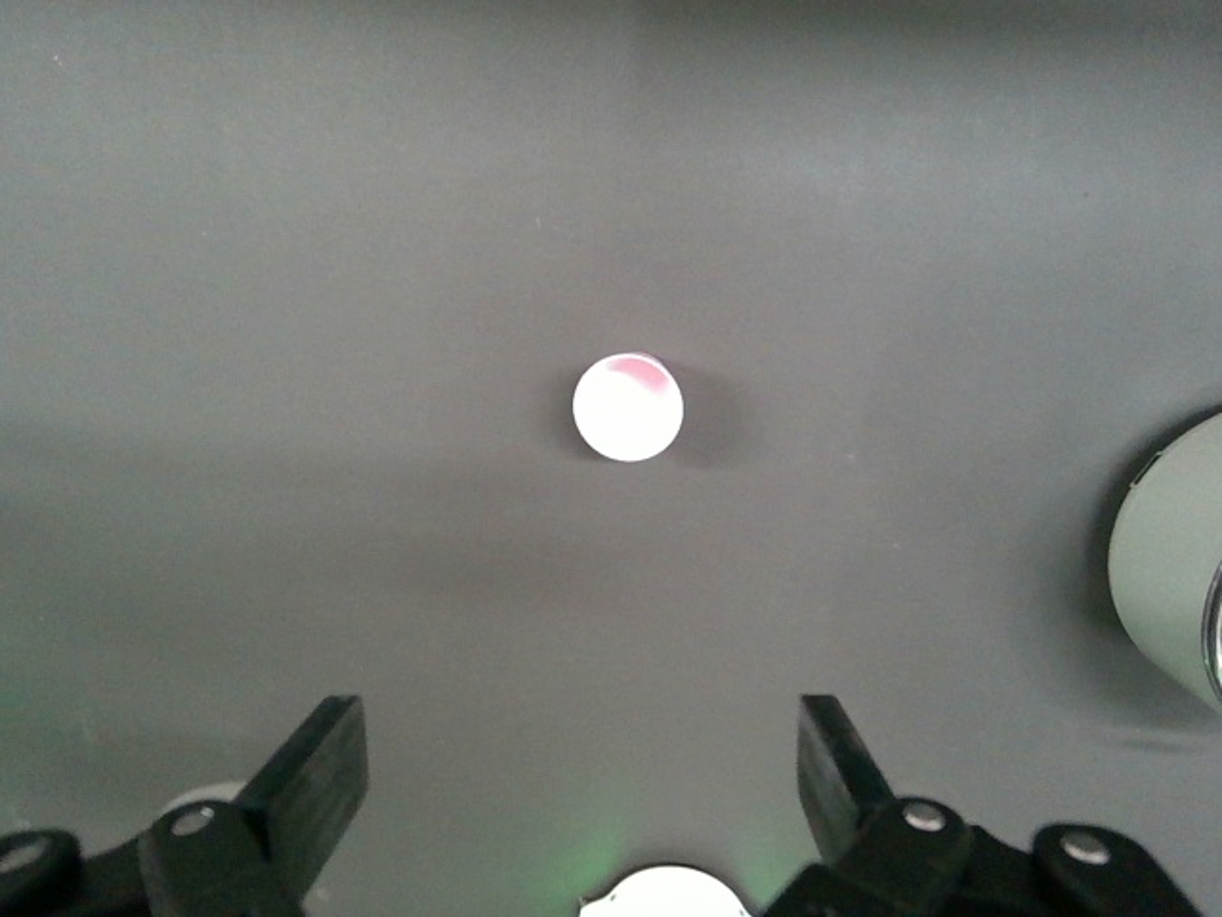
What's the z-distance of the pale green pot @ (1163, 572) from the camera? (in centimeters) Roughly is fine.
51 centimeters
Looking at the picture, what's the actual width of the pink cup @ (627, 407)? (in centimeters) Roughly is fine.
8 centimeters
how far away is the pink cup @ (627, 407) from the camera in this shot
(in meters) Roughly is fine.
0.56 meters
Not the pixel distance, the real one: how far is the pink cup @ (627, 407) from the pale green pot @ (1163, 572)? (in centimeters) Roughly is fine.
40 centimeters
